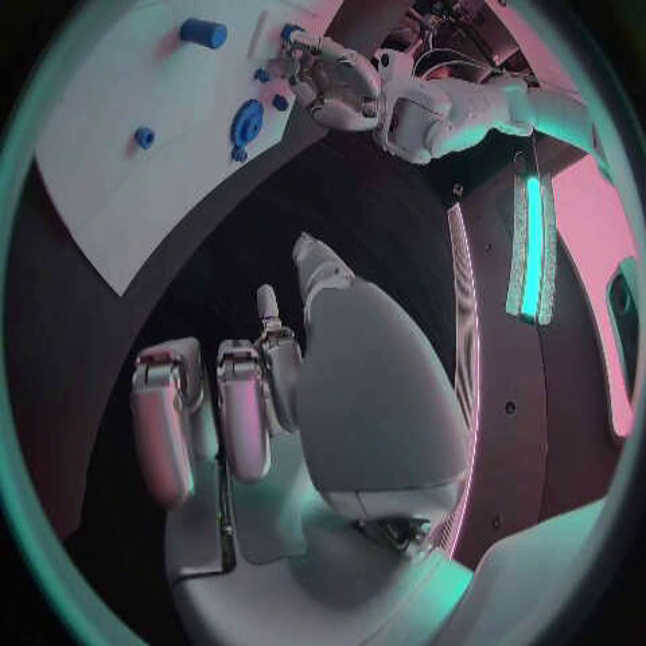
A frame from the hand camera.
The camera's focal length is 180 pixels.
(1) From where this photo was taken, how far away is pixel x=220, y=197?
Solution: 27.9 centimetres.
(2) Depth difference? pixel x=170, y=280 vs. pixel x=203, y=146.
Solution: 10.7 centimetres.
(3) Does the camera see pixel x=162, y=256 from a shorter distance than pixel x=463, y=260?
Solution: Yes.
